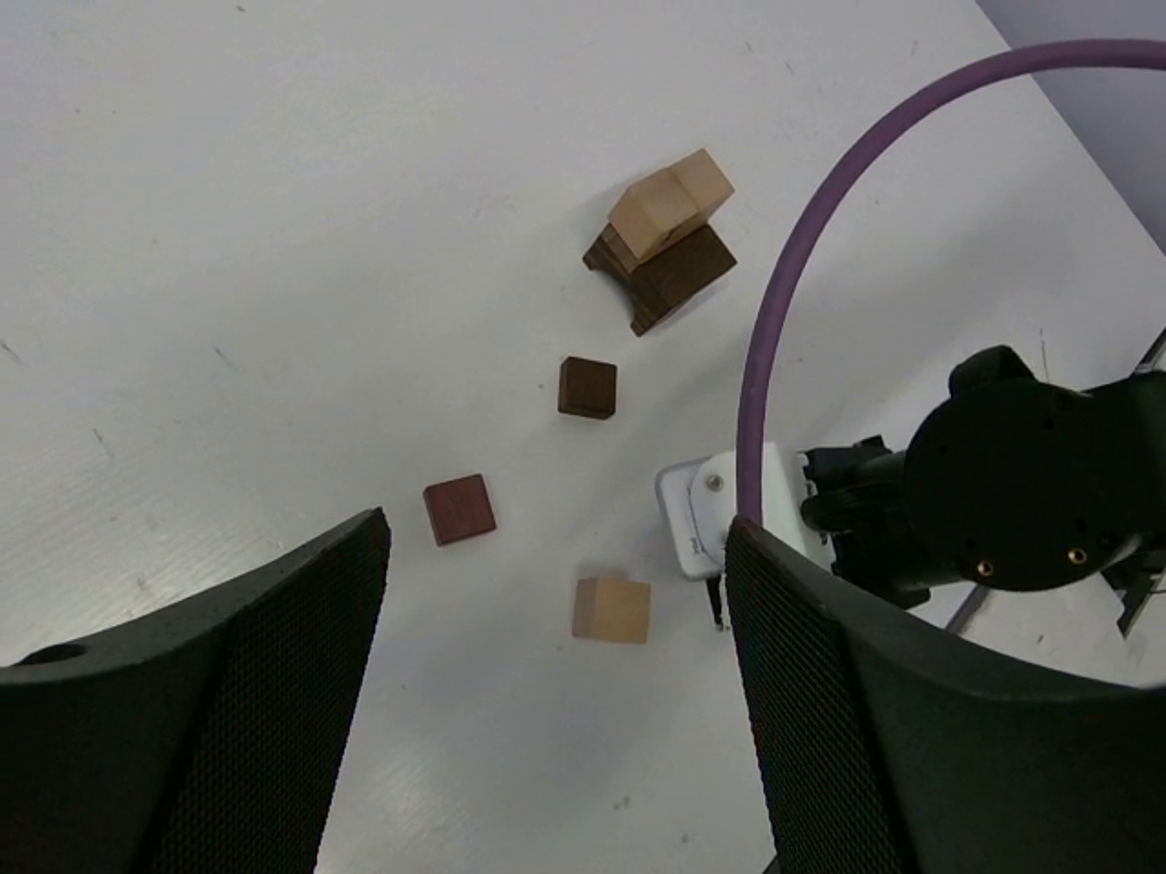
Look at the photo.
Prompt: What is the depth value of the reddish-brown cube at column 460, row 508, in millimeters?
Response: Roughly 355 mm

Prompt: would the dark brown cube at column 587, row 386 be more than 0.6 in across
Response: Yes

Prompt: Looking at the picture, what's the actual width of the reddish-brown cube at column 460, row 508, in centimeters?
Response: Roughly 3.0 cm

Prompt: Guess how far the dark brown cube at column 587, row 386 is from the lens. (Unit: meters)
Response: Roughly 0.396 m

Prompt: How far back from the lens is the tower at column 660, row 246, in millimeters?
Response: Roughly 387 mm

